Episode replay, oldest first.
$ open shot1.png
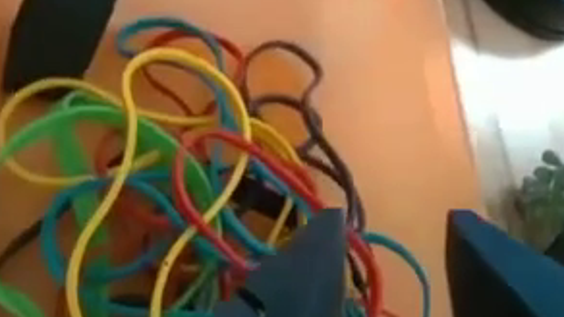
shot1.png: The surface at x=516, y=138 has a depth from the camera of 28.9 cm.
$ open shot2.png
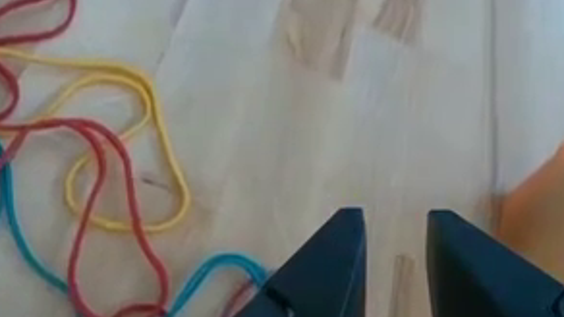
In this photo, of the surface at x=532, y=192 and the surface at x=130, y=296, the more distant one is the surface at x=532, y=192.
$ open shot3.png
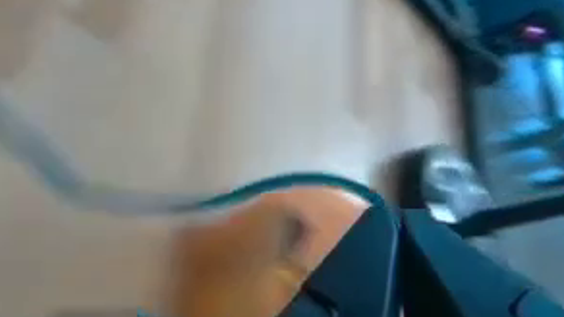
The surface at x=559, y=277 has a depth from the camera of 342.9 cm.
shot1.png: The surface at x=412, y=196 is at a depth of 19.5 cm.
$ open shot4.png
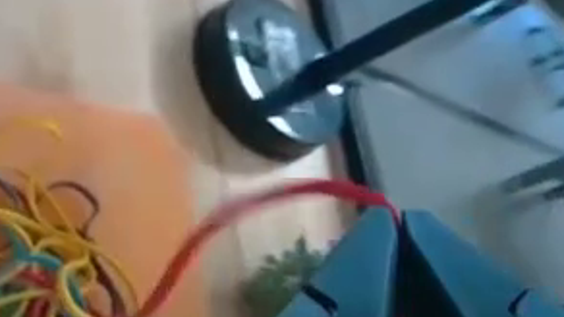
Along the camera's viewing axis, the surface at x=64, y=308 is 25.0 cm out.
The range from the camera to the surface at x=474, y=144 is 294.6 cm.
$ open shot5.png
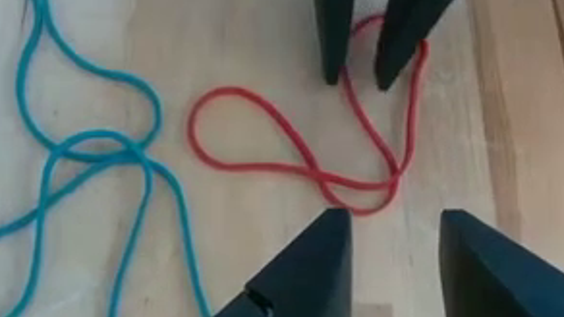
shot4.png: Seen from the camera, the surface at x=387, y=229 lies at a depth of 9.5 cm.
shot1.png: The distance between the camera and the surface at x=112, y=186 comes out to 15.7 cm.
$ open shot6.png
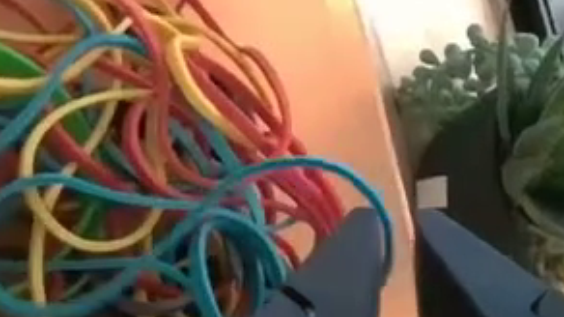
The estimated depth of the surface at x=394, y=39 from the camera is 29.1 cm.
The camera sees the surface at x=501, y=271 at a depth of 7.9 cm.
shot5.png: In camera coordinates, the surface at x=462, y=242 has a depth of 9.1 cm.
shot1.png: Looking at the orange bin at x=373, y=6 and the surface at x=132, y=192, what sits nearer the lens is the surface at x=132, y=192.
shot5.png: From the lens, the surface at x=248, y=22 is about 23.1 cm away.
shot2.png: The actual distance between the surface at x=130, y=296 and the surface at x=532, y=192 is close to 20.0 cm.
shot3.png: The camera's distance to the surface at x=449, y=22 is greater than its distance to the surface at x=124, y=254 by 40.1 cm.
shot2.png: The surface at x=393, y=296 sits 28.3 cm from the camera.
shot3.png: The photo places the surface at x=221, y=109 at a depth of 37.2 cm.
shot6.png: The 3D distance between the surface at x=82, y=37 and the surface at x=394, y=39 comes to 17.2 cm.
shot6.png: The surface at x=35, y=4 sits 16.1 cm from the camera.
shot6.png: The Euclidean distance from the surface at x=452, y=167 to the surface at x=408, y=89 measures 5.1 cm.
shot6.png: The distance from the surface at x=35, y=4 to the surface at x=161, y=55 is 3.9 cm.
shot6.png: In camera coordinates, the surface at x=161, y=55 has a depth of 14.7 cm.
